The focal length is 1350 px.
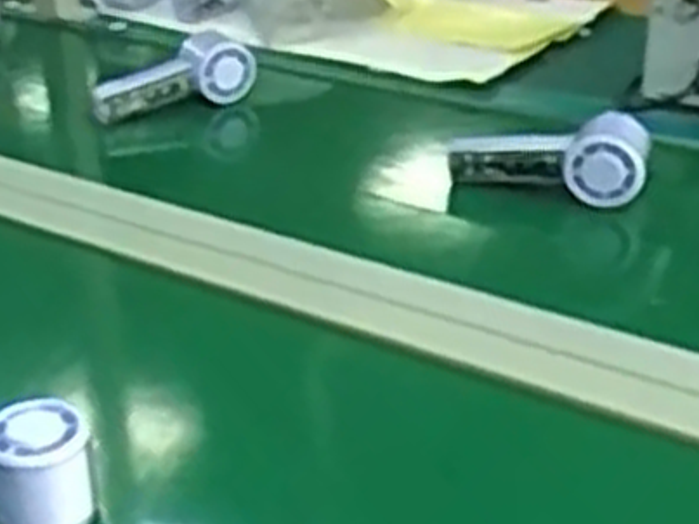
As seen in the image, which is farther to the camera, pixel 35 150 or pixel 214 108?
pixel 35 150

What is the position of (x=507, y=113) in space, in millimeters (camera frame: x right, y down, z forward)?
(150, -142, 1317)

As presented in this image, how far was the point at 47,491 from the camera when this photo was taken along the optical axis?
28.99 inches

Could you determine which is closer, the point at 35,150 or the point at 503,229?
the point at 503,229

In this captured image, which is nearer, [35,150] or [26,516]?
[26,516]

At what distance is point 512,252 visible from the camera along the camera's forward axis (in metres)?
1.150

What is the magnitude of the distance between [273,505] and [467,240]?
124.3 cm

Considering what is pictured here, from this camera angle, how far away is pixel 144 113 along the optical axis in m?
1.322

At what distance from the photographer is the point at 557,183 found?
1123mm

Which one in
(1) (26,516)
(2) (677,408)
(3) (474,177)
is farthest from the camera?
(3) (474,177)

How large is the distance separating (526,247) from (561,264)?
3.1 centimetres

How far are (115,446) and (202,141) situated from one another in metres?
0.885

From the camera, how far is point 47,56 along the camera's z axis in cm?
160.6

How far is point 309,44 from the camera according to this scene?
144.8cm

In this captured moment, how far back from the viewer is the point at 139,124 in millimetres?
1330

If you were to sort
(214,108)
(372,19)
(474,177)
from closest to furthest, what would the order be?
(474,177), (214,108), (372,19)

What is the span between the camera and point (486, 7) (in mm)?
1562

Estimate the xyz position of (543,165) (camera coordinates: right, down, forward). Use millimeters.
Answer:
(156, -78, 1117)

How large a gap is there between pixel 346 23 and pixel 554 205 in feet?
1.414

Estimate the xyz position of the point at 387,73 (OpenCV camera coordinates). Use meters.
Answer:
(0.037, -0.186, 1.343)

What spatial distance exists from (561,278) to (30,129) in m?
0.803

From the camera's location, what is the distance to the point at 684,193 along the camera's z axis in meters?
1.291

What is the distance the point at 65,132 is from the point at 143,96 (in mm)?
428
